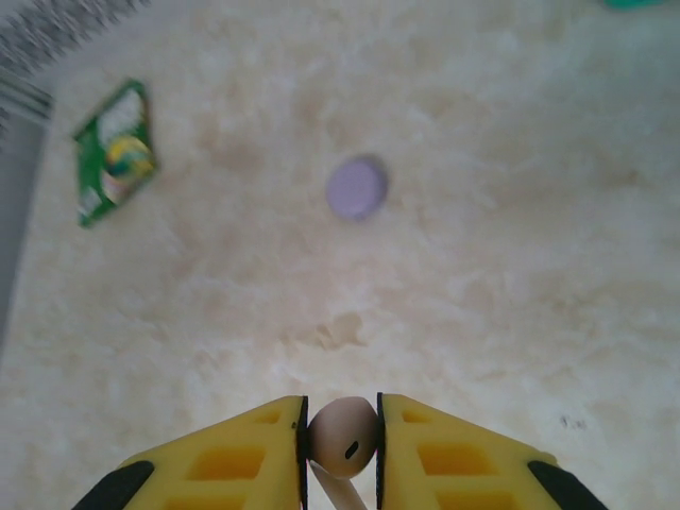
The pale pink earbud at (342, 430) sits 0.9 centimetres from the gripper's fingertips.
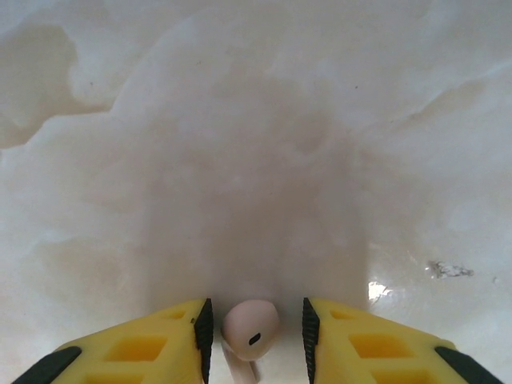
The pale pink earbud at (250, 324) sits 0.7 centimetres from the gripper's fingertips.
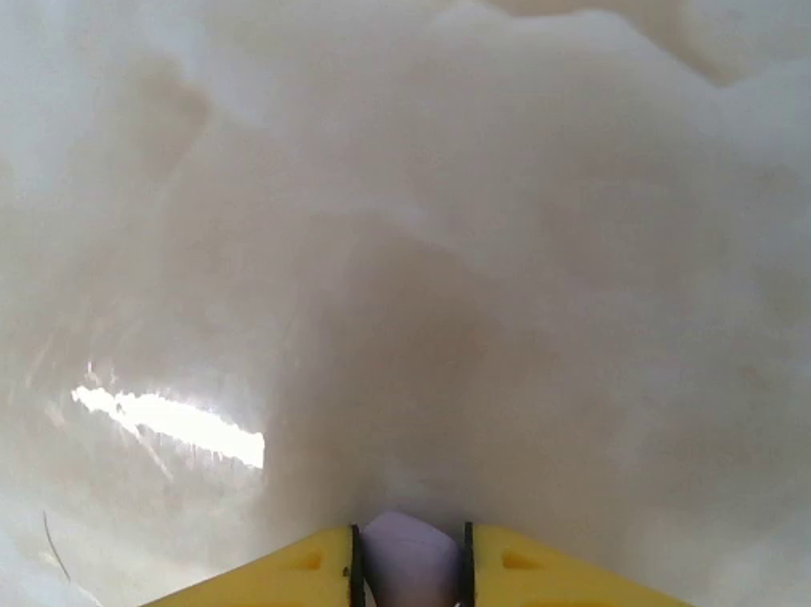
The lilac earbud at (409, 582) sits 0.6 centimetres from the gripper's fingertips.
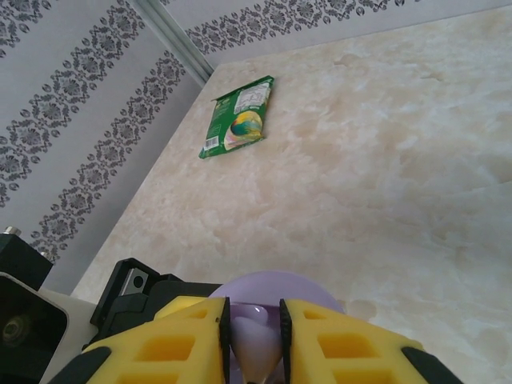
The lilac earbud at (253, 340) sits 0.7 centimetres from the gripper's fingertips.
